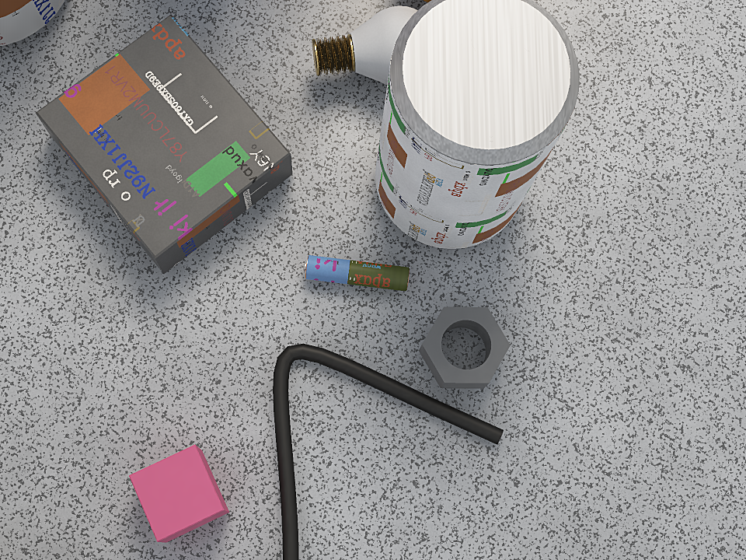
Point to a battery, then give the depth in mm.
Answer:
[357, 273], 494 mm

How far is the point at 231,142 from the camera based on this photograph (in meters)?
0.486

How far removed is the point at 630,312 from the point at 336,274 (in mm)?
129

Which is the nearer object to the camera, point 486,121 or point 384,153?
point 486,121

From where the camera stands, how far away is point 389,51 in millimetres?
495

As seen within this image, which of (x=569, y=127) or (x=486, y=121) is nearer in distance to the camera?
(x=486, y=121)

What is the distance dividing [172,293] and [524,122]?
18.3 centimetres

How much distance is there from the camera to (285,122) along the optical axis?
1.703 feet

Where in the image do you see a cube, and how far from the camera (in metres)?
(179, 494), 0.453 metres

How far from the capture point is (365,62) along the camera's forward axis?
501 mm

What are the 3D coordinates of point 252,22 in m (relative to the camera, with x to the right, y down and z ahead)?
(-0.055, -0.118, 0.529)

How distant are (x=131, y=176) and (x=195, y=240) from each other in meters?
0.038

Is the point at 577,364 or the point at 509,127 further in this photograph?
the point at 577,364

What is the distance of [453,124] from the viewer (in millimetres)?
392

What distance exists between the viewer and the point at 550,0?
1.766 ft

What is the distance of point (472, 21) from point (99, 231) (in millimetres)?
197

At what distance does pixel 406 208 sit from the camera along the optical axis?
47.3 cm

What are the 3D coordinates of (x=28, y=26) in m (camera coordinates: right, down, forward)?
(-0.151, -0.111, 0.509)

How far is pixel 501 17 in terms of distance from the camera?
1.320 feet
